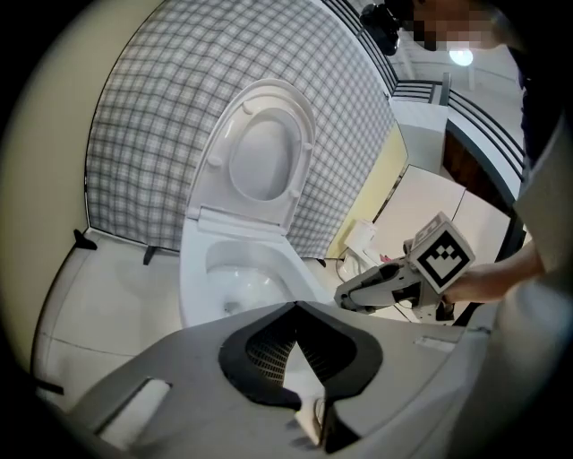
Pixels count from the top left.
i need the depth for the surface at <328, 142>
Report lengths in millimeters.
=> 759 millimeters or so.
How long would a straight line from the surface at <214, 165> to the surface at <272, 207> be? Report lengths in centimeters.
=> Somewhere around 24.5 centimeters.
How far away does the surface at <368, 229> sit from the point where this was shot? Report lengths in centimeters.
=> It's 121.9 centimeters away.
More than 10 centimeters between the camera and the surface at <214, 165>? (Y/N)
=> Y
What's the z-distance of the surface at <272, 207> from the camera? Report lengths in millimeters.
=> It's 500 millimeters away.
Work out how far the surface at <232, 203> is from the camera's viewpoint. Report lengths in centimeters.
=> 41.4 centimeters from the camera.
